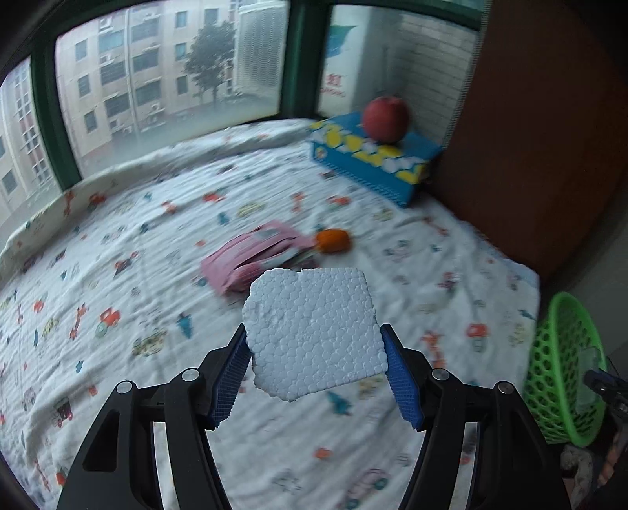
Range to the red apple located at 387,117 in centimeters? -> 31.8
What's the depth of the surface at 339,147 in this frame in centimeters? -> 38.9
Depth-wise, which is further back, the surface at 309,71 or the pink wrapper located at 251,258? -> surface at 309,71
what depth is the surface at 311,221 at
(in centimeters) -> 34.2
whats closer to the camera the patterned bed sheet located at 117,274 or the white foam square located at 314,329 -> white foam square
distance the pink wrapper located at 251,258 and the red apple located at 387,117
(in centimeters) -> 30.0
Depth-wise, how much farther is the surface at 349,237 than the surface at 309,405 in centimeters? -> 11.3
